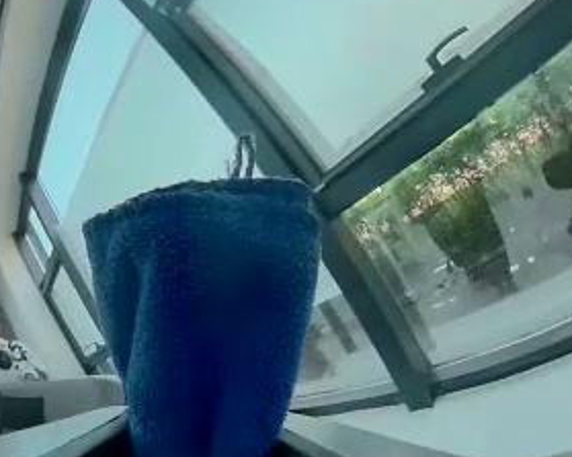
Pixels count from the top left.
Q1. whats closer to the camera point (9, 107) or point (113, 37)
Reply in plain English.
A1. Out of point (9, 107) and point (113, 37), closest to the camera is point (113, 37).

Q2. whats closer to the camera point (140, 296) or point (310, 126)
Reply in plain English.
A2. Out of point (140, 296) and point (310, 126), closest to the camera is point (140, 296).

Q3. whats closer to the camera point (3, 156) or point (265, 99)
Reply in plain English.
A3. Out of point (3, 156) and point (265, 99), closest to the camera is point (265, 99).

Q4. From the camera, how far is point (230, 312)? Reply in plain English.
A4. Looking through the camera, point (230, 312) is about 0.070m away.

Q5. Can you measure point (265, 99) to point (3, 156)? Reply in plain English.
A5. Point (3, 156) lies at a distance from point (265, 99) of about 1.967m.

